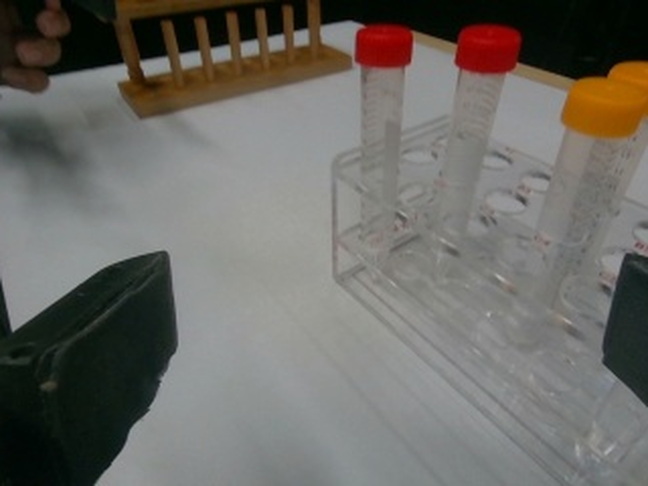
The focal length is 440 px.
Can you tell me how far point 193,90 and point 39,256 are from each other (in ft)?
0.74

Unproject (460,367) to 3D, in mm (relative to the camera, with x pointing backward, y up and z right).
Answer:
(-190, -54, 60)

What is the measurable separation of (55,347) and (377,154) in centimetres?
14.3

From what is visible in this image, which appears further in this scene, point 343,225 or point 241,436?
point 343,225

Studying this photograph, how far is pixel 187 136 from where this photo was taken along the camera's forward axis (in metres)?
0.38

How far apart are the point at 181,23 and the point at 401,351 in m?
1.11

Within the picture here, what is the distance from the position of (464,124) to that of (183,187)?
0.700 feet

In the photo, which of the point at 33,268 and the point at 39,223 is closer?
the point at 33,268

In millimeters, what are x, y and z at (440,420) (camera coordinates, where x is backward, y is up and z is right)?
(-173, -71, 47)

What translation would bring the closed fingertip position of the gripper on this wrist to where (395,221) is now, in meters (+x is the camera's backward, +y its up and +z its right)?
(-0.068, 0.015, 0.016)

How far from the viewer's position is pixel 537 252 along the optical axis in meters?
0.15

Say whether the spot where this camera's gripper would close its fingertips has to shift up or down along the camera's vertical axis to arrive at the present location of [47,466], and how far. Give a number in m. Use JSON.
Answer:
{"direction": "down", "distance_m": 0.022}

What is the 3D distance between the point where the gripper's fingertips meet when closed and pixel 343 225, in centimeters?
16.4

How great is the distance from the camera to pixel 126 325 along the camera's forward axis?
0.07 m

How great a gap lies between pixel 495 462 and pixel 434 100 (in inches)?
13.86

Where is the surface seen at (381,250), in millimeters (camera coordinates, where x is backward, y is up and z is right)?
(-202, -3, 27)

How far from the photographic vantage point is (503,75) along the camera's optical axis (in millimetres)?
151

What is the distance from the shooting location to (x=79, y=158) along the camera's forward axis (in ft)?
1.15

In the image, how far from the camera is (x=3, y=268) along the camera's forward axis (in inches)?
9.93

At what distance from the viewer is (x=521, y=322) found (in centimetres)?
16.1

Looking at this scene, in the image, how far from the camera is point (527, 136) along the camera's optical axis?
36.3 cm

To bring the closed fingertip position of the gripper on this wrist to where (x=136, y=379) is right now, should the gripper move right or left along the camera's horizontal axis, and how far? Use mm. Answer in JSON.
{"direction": "left", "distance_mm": 45}

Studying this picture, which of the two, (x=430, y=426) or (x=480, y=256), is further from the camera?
(x=430, y=426)

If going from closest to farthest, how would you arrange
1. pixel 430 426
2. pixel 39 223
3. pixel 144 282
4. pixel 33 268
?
pixel 144 282
pixel 430 426
pixel 33 268
pixel 39 223

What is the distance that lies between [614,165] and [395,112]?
0.252 feet

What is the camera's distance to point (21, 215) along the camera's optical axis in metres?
0.29

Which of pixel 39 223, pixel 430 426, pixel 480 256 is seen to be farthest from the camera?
pixel 39 223
